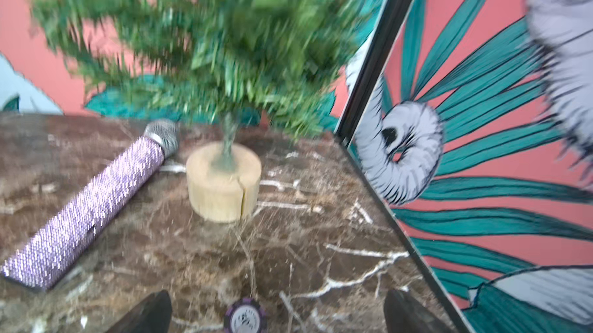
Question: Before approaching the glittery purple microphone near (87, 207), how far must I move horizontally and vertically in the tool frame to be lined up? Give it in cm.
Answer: 19.3 centimetres left, then 3.8 centimetres down

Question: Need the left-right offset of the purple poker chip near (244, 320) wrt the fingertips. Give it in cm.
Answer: 2.9 centimetres left

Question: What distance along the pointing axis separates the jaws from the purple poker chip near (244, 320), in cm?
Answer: 6.7 centimetres

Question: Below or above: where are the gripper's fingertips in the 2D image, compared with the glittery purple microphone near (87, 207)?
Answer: below

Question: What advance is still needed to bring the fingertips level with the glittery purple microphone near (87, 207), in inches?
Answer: 4.9 inches

